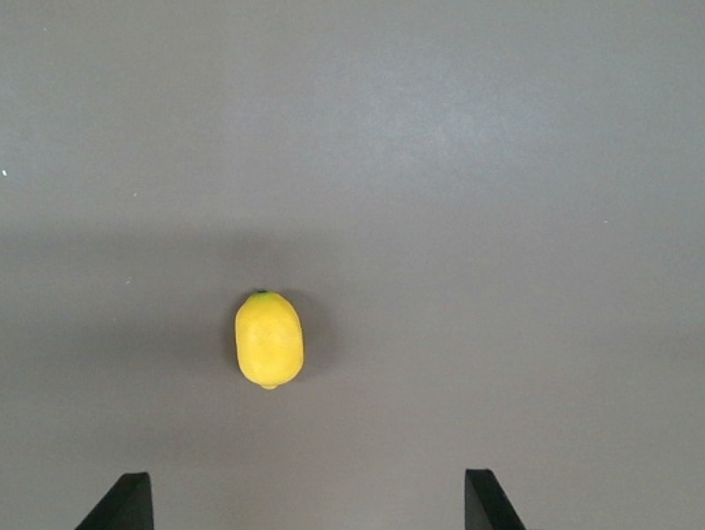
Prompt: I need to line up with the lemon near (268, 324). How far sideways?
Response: Best guess: 5.2 centimeters to the left.

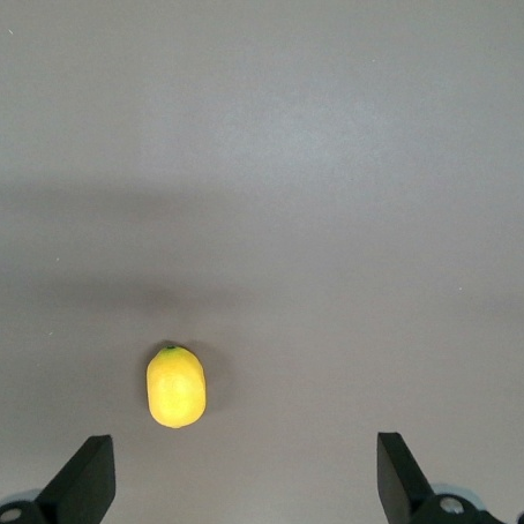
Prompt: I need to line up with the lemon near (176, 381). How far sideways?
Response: Best guess: 8.7 centimeters to the left.

